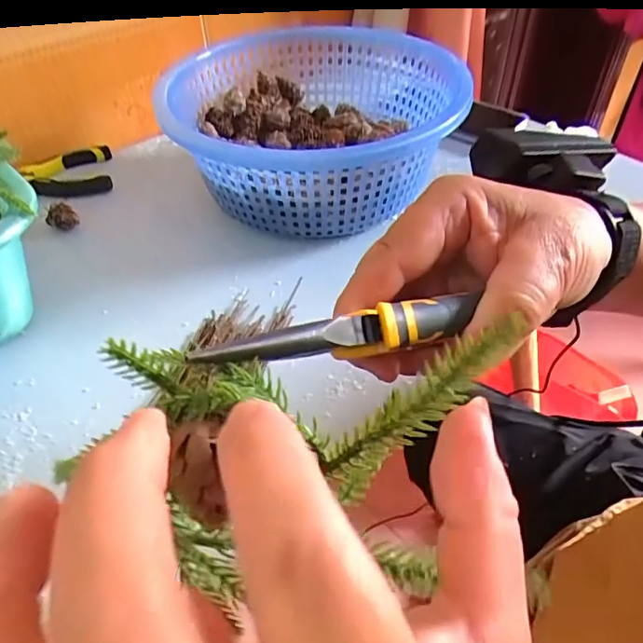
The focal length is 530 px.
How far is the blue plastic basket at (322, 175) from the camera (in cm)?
51.1
